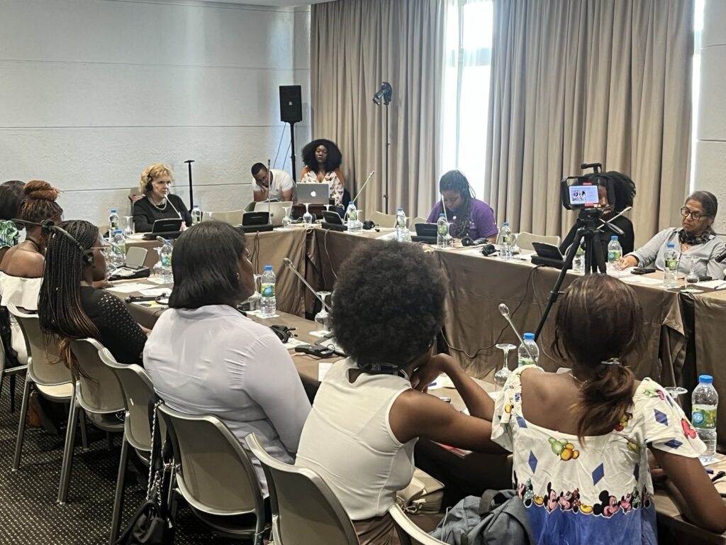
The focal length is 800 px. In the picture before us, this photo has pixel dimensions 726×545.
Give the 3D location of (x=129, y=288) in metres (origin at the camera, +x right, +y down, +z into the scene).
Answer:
(-1.22, 0.08, 4.16)

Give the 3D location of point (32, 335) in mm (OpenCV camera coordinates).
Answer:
(-1319, 250, 3193)

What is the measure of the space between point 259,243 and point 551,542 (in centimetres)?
395

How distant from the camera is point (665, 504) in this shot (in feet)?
5.69

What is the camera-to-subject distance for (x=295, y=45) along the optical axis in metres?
8.80

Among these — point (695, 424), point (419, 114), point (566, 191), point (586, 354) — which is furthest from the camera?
point (419, 114)

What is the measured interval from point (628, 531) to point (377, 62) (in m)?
6.74

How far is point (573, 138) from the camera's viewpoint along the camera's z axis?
20.1ft

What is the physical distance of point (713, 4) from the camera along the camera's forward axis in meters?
5.00

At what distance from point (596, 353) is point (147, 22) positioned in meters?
7.18

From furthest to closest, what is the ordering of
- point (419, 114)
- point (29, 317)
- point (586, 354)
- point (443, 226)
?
1. point (419, 114)
2. point (443, 226)
3. point (29, 317)
4. point (586, 354)

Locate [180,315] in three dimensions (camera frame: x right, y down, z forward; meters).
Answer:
(-0.53, 0.12, 2.32)

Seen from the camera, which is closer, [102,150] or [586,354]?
[586,354]

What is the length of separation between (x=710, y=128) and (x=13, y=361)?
14.1 feet

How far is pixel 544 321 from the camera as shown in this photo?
134 inches

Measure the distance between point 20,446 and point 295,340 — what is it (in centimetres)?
134

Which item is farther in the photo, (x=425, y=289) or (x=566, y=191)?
(x=566, y=191)

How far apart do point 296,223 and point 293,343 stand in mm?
2870

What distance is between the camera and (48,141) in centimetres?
739

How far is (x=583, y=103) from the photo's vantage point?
610 cm

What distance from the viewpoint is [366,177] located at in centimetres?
821

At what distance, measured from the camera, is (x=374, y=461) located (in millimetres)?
1743

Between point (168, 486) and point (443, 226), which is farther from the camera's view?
point (443, 226)
